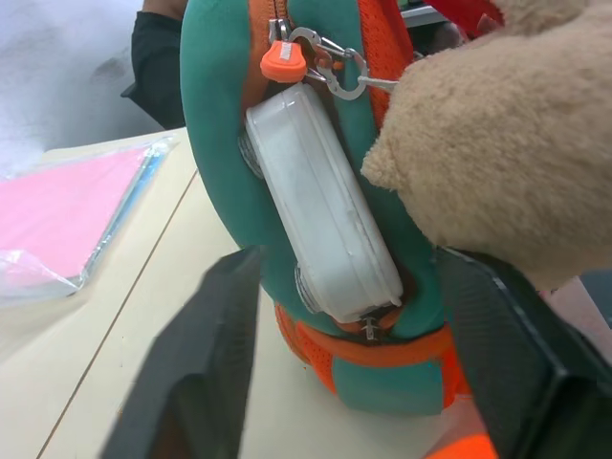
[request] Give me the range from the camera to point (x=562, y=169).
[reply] 0.069 m
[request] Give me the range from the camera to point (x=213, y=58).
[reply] 0.117 m
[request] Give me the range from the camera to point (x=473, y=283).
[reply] 0.077 m
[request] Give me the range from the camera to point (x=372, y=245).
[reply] 0.111 m
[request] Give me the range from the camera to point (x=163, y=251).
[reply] 0.412 m
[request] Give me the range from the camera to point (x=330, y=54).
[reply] 0.107 m
